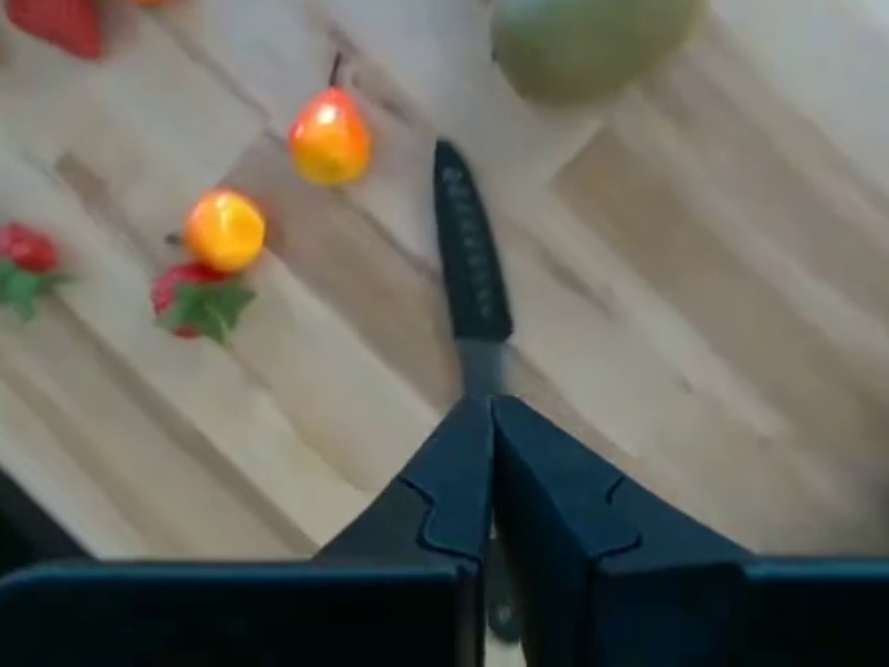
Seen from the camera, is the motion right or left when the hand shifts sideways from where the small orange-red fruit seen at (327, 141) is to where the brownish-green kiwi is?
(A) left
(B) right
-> B
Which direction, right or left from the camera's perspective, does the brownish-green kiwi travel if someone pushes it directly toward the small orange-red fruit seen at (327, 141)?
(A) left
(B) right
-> A
